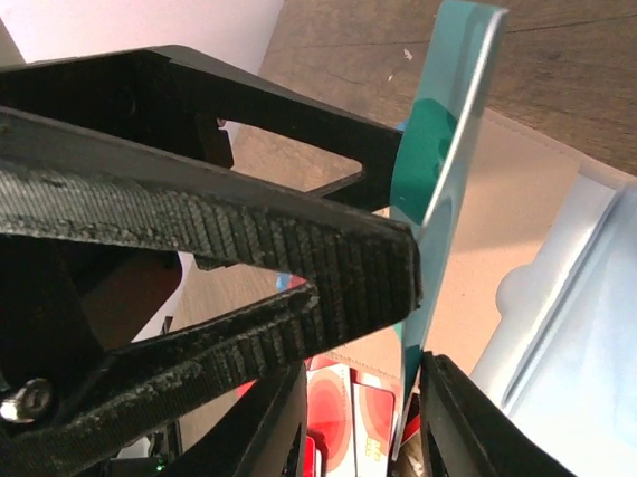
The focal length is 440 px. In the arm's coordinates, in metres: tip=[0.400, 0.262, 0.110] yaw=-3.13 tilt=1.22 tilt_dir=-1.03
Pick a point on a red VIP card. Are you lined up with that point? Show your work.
Red VIP card: at (329, 382)
Spot straight below the gripper: (362, 380)
Error right in the image ≈ -0.142 m
Error up in the image ≈ 0.025 m
Image right, in the arm's axes = (cos(yaw), sin(yaw)) = (cos(-3.13), sin(-3.13)) = (-1.000, -0.012)
Image up, in the arm's axes = (-sin(yaw), cos(yaw)) = (0.012, -1.000)
Move = error right * image right + error up * image up = -0.142 * (-1.000, -0.012) + 0.025 * (0.012, -1.000) = (0.142, -0.023) m
Target = tip + move = (0.400, 0.262) + (0.142, -0.023) = (0.542, 0.239) m
Length of the move = sqrt(0.142^2 + (-0.023)^2) = 0.144 m
Lined up (within 0.02 m)? 0.144 >= 0.02, so no
